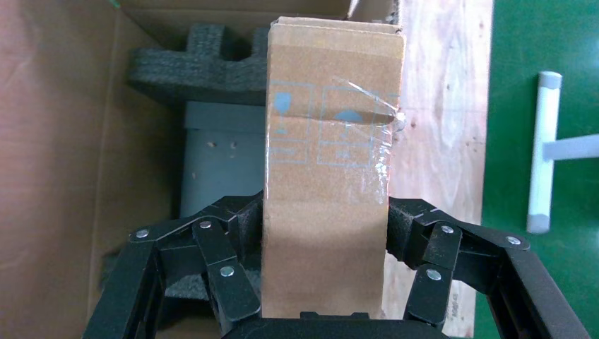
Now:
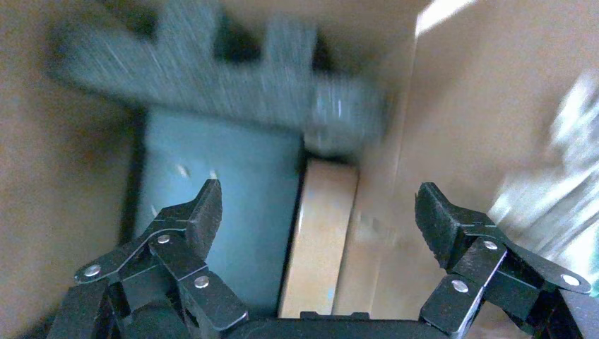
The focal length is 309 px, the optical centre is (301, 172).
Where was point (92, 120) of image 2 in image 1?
[151, 112]
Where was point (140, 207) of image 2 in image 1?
[185, 174]
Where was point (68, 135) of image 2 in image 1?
[138, 120]
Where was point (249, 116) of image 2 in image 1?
[247, 90]
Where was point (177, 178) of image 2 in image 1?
[208, 151]
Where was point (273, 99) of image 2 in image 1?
[261, 77]
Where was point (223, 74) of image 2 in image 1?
[228, 66]
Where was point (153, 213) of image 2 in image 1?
[193, 177]
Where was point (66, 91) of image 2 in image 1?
[136, 92]
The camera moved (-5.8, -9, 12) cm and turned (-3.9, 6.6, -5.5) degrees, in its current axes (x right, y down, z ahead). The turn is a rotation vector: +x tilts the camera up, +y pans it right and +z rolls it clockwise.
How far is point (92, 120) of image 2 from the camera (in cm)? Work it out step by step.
In image 1: (151, 112)
Lens distortion: small
With the camera's turn undone = (151, 112) rotated by (3.9, -6.6, 5.5) degrees = (109, 68)
Parallax in y = 68 - 120 = -52 px
Pixels from centre = 68 - 172 = -104 px
Depth = (focal length · move down - pixels from centre · move ahead) / parallax = (309 · (-9) - (-104) · 12) / (-52) = (-2781 - (-1248)) / (-52) = -1533 / (-52) = 29.5 cm
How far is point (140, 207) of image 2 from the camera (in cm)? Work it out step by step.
In image 1: (185, 174)
Lens distortion: small
With the camera's turn undone = (185, 174) rotated by (3.9, -6.6, 5.5) degrees = (143, 139)
Parallax in y = 139 - 207 = -68 px
Pixels from centre = 139 - 172 = -33 px
Depth = (focal length · move down - pixels from centre · move ahead) / parallax = (309 · (-9) - (-33) · 12) / (-68) = (-2781 - (-396)) / (-68) = -2385 / (-68) = 35.1 cm
